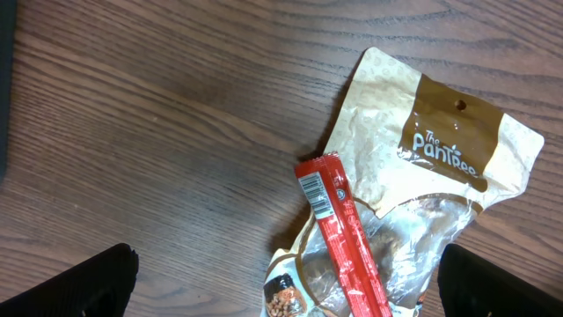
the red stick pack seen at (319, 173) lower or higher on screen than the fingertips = higher
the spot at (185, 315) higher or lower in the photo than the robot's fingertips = lower
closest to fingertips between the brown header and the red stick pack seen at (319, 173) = red stick pack
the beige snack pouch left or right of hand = right
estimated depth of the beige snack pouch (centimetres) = 19
